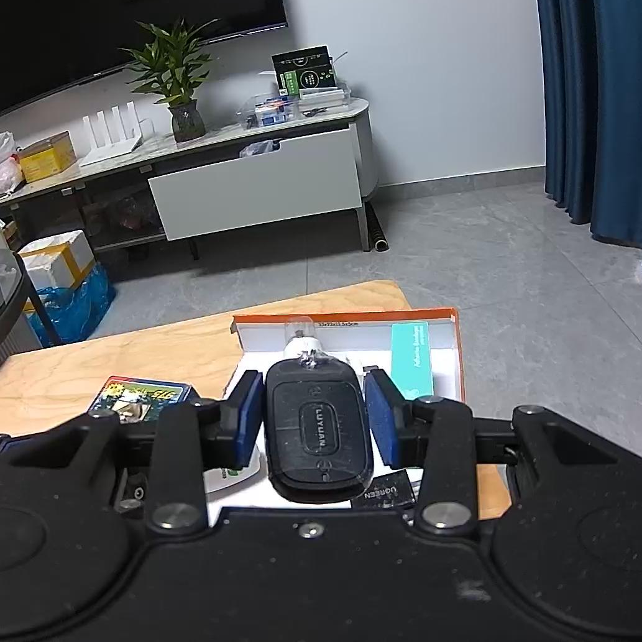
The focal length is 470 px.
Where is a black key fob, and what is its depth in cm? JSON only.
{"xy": [320, 458], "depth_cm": 10.8}
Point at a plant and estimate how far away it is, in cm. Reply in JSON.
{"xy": [168, 65], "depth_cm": 123.9}
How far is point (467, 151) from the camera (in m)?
1.610
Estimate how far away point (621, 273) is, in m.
1.067
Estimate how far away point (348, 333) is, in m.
0.439
